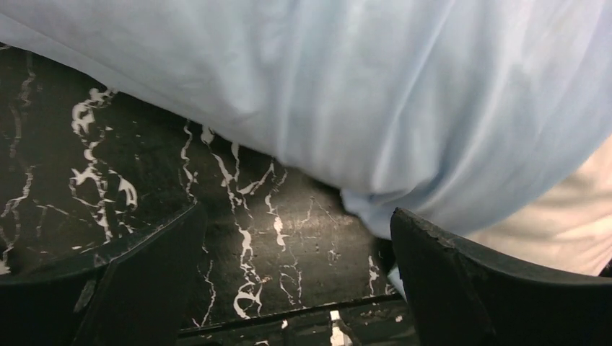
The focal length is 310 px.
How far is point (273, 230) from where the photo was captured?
307 mm

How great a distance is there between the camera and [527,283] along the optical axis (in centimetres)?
6.1

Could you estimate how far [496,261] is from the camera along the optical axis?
0.084 m

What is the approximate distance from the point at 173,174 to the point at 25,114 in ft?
0.420

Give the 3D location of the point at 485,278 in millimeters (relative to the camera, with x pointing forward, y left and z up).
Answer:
(75, -45, -25)

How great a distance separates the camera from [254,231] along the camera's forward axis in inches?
11.93

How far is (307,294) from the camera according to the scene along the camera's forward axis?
31.7cm

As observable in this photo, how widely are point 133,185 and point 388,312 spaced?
29.0cm

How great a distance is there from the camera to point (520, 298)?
0.202 ft

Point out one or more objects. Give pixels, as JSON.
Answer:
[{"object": "pillowcase", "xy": [361, 94]}]

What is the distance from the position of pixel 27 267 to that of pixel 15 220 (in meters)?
0.041

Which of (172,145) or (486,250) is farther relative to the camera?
(172,145)

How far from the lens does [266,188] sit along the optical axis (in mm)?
304

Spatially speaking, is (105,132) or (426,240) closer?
(426,240)

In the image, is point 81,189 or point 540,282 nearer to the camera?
point 540,282

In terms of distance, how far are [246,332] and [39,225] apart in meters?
0.209

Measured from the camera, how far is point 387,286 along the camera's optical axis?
335 millimetres

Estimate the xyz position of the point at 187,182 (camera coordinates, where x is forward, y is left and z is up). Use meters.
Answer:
(0.288, 0.105, -0.006)
